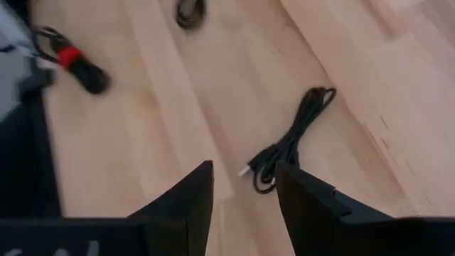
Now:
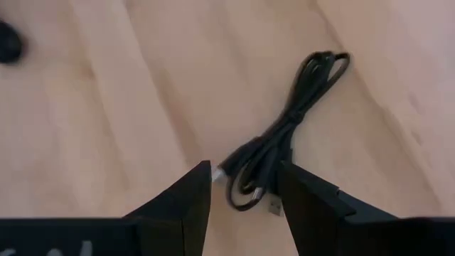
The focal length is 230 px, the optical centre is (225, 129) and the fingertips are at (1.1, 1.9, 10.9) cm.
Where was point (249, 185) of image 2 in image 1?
[268, 177]
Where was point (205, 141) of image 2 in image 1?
[235, 147]
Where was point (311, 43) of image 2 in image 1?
[310, 79]
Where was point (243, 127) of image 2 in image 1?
[261, 137]
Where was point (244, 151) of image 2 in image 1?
[264, 154]
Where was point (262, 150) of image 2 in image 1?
[276, 153]
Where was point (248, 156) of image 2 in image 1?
[267, 157]
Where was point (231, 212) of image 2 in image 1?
[256, 194]
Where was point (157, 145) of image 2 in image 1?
[201, 149]
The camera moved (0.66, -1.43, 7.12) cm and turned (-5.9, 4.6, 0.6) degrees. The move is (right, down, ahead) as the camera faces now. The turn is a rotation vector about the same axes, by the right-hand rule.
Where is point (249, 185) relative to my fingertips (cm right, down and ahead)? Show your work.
Match in image 1: (268, 177)
Lens distortion: small
Without the rotation = (268, 177) rotated by (5.9, -4.6, -0.6) degrees = (249, 152)
Parallax in y = 152 - 185 = -33 px
Pixels from centre = 152 - 129 = 23 px
Depth = (focal length × move down - pixels from centre × move ahead) / parallax = (230 × (-1.43) - 23 × 7.12) / (-33) = (-328.9 - 163.76) / (-33) = -492.66 / (-33) = 14.9 cm
Right of the camera = (x - centre x) × depth / focal length = (249 - 225) × 14.9 / 230 = 1.6 cm
Down from the camera = (y - centre y) × depth / focal length = (185 - 129) × 14.9 / 230 = 3.6 cm
Offset = (right, down, depth) - fingertips = (1.6, 3.6, 14.9) - (1.1, 1.9, 10.9) = (0.5, 1.7, 4.0) cm
Between the fingers? no
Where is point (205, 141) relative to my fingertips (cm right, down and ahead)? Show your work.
Match in image 1: (235, 147)
Lens distortion: small
Without the rotation = (235, 147) rotated by (5.9, -4.6, -0.6) degrees = (217, 123)
Parallax in y = 123 - 141 = -18 px
Pixels from centre = 123 - 129 = -6 px
Depth = (focal length × move down - pixels from centre × move ahead) / parallax = (230 × (-1.43) - (-6) × 7.12) / (-18) = (-328.9 - (-42.72)) / (-18) = -286.18 / (-18) = 15.9 cm
Right of the camera = (x - centre x) × depth / focal length = (205 - 225) × 15.9 / 230 = -1.4 cm
Down from the camera = (y - centre y) × depth / focal length = (141 - 129) × 15.9 / 230 = 0.8 cm
Offset = (right, down, depth) - fingertips = (-1.4, 0.8, 15.9) - (1.1, 1.9, 10.9) = (-2.5, -1.1, 5.0) cm
Between the fingers? no
